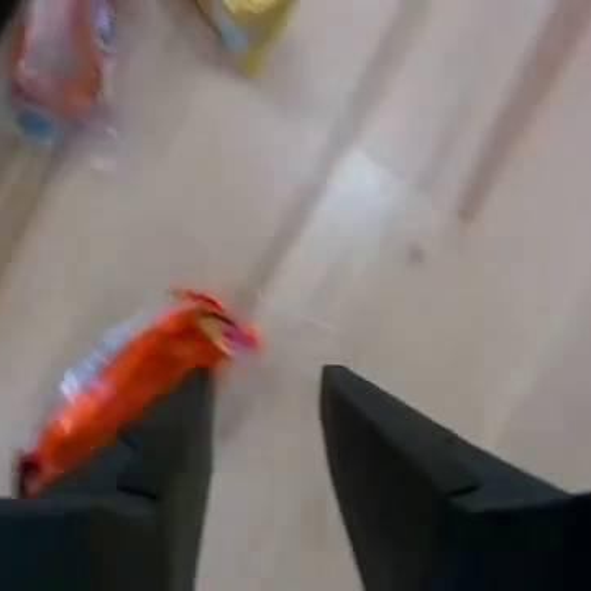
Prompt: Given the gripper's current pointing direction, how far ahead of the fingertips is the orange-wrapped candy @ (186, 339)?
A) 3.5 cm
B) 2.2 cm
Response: A) 3.5 cm

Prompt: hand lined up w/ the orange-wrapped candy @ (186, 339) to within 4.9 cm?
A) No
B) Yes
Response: B) Yes

